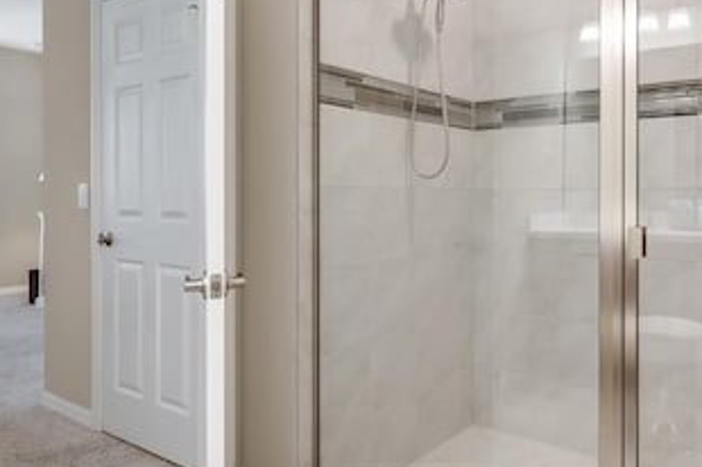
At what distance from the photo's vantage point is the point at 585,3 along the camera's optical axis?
68.4 inches

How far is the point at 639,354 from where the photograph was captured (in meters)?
1.54

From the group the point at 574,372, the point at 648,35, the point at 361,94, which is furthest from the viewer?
the point at 361,94

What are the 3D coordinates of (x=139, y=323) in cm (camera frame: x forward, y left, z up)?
(292, 87, -37)

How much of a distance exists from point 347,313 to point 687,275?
1.13 metres

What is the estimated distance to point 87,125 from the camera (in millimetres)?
3216

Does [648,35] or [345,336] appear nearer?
[648,35]

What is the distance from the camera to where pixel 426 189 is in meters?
2.27

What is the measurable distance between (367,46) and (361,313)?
93 cm

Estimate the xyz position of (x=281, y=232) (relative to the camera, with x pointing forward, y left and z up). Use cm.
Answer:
(224, 22, 1)

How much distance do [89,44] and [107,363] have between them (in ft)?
4.80

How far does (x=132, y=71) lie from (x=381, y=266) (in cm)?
148

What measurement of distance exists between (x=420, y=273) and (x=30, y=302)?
18.4 feet

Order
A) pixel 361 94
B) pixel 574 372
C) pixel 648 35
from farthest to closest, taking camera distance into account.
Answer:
pixel 361 94, pixel 574 372, pixel 648 35

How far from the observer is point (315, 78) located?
2.20 m

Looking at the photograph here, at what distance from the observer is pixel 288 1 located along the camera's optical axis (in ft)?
7.12

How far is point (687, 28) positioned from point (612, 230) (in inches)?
24.1

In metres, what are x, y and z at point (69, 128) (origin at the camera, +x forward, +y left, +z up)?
(3.31, 1.32, 0.52)

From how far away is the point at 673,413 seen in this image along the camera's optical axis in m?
1.63

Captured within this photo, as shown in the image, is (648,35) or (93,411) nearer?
(648,35)

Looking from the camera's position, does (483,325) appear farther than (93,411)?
No

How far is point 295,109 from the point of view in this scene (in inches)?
85.2

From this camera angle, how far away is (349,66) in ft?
7.24
